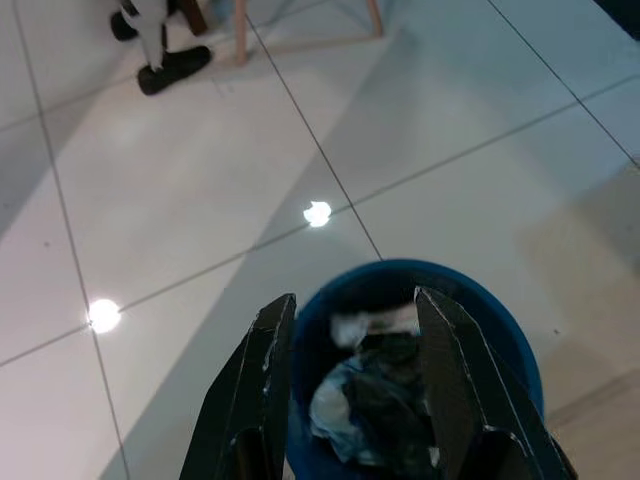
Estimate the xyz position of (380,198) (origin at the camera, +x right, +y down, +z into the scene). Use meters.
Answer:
(0.110, -0.079, 0.809)

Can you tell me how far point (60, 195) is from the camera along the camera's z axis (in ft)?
2.826

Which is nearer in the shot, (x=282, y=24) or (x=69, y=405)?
(x=69, y=405)

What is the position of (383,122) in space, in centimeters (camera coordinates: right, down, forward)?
(12.4, -24.3, 86.0)

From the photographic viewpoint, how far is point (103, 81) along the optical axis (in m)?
0.955

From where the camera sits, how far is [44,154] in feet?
2.947

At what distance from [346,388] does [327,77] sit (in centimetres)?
67.4

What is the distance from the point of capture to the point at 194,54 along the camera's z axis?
0.928 metres

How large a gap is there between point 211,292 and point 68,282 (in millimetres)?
288

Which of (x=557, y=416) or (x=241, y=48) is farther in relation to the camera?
(x=241, y=48)

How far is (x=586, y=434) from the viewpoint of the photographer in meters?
0.621

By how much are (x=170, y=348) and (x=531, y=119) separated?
839 mm

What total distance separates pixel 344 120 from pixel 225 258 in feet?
1.238

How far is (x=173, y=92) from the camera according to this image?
92.7 cm

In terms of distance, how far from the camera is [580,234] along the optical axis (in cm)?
78.6

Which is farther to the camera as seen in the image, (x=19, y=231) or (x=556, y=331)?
(x=19, y=231)

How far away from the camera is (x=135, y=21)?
31.21 inches
